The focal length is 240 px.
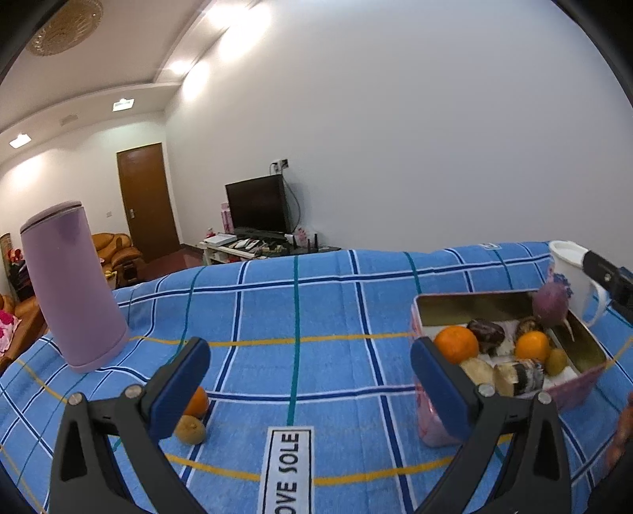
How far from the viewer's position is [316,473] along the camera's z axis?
0.401ft

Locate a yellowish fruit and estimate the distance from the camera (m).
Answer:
[191,431], 0.143 m

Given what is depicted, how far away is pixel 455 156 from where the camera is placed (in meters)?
0.931

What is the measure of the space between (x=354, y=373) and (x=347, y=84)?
60.42 inches

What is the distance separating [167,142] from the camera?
328.9cm

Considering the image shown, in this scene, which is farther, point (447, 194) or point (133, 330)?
point (447, 194)

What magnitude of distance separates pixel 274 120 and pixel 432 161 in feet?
4.064

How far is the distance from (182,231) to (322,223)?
3203mm

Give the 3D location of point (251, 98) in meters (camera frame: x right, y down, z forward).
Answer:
(-0.507, -1.502, 1.673)

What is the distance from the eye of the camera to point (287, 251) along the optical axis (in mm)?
1582

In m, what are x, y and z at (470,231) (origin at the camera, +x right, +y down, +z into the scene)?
(0.811, -0.196, 1.020)

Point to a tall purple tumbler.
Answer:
[73, 289]

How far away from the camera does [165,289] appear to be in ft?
1.097

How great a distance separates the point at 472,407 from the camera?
2.22 inches

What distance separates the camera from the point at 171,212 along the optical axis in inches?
149.64

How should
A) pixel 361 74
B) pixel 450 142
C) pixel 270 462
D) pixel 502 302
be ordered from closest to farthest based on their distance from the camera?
1. pixel 270 462
2. pixel 502 302
3. pixel 450 142
4. pixel 361 74

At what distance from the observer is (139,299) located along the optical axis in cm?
34.1

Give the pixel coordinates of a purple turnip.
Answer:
(550, 303)

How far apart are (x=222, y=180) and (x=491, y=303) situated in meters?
2.669

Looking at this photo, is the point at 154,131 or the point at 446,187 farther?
the point at 154,131

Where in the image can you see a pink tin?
(419, 316)
